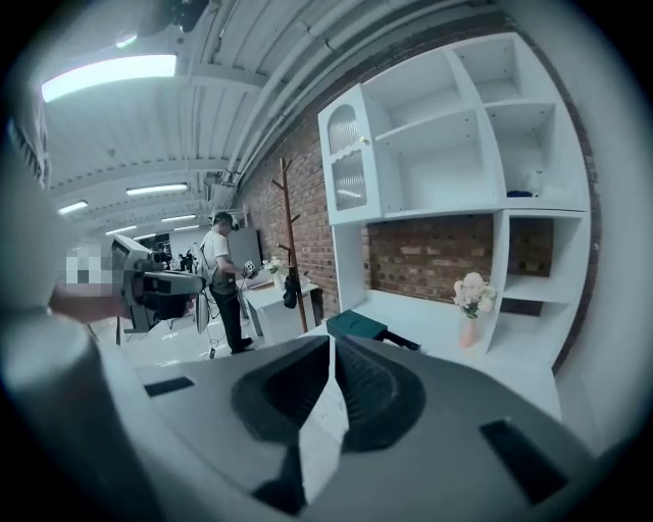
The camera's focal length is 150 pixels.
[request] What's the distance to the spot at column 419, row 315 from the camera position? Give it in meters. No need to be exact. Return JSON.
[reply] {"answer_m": 0.73}
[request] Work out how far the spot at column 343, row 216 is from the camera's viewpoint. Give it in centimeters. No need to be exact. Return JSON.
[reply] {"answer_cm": 71}
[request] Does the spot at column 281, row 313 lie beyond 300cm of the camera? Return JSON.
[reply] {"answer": false}
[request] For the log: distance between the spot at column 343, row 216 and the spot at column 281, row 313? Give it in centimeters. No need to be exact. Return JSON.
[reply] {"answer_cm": 96}
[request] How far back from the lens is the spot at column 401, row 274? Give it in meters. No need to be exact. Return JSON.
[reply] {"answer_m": 0.88}
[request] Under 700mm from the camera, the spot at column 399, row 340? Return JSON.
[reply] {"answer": true}
